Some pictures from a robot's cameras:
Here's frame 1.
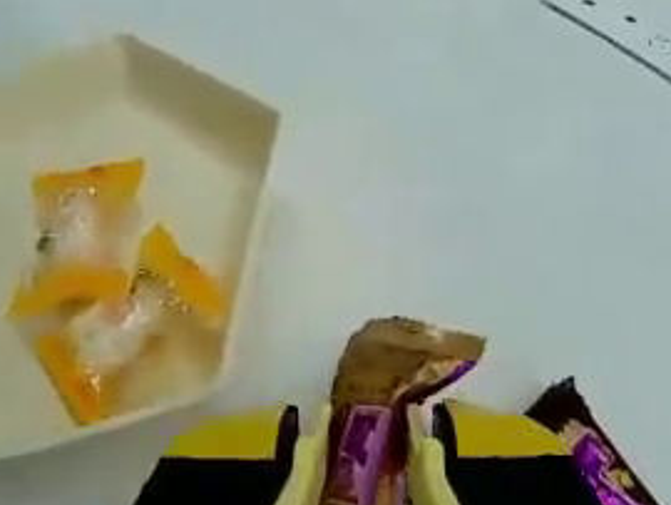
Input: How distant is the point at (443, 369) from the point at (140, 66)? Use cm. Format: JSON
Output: {"answer_cm": 21.1}
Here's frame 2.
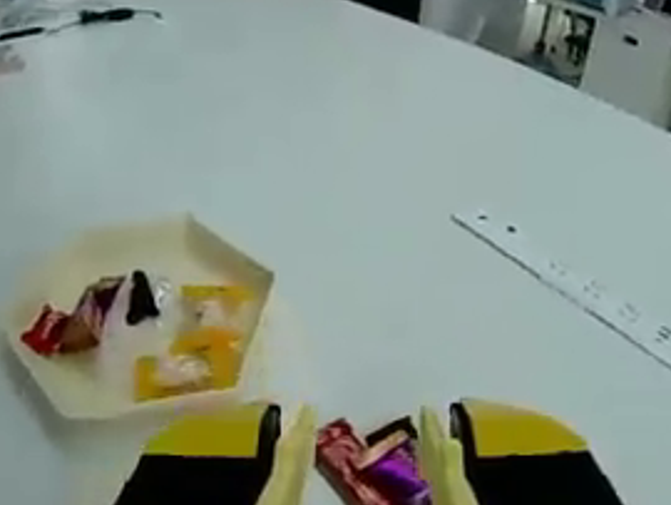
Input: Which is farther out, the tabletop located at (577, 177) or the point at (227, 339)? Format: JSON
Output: {"answer": "tabletop located at (577, 177)"}
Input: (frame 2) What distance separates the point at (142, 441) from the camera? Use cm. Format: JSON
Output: {"answer_cm": 31.5}
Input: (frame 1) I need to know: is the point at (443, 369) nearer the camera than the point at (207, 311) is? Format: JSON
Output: {"answer": true}
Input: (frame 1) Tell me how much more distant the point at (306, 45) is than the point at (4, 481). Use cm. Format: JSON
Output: {"answer_cm": 13.1}
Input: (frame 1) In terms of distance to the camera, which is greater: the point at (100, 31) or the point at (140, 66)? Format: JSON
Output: {"answer": "point at (100, 31)"}
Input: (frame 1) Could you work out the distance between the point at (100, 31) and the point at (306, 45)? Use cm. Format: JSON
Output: {"answer_cm": 14.6}
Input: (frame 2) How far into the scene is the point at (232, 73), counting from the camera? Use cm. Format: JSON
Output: {"answer_cm": 85.8}
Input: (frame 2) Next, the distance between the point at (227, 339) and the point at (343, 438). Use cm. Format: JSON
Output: {"answer_cm": 10.5}
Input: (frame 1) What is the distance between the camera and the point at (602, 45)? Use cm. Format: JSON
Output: {"answer_cm": 29.1}
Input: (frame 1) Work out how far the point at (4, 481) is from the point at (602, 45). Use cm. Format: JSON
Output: {"answer_cm": 39.5}
